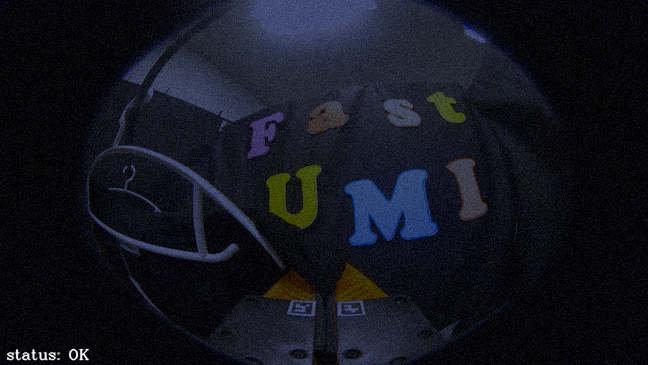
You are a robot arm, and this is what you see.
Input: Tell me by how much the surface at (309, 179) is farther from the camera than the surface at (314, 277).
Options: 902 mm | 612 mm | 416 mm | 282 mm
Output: 612 mm
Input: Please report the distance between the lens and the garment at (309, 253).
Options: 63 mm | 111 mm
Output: 111 mm
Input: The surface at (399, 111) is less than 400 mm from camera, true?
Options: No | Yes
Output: No
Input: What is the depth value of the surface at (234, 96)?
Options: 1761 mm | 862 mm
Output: 1761 mm
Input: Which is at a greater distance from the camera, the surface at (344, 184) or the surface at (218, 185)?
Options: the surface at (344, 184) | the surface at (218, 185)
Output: the surface at (218, 185)
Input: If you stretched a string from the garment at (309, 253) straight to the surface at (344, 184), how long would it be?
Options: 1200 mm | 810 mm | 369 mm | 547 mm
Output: 547 mm
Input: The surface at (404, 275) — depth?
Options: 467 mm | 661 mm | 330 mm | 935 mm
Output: 467 mm
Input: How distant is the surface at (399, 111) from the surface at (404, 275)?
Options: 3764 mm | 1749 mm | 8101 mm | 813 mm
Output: 813 mm
